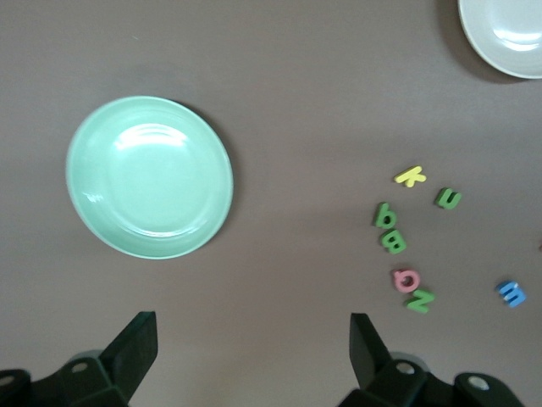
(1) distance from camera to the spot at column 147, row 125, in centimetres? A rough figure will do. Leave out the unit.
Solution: 40
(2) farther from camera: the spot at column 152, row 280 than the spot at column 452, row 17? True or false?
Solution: True
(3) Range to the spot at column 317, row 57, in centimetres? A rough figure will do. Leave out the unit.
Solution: 39
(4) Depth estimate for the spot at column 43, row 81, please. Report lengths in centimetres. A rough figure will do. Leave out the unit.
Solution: 39
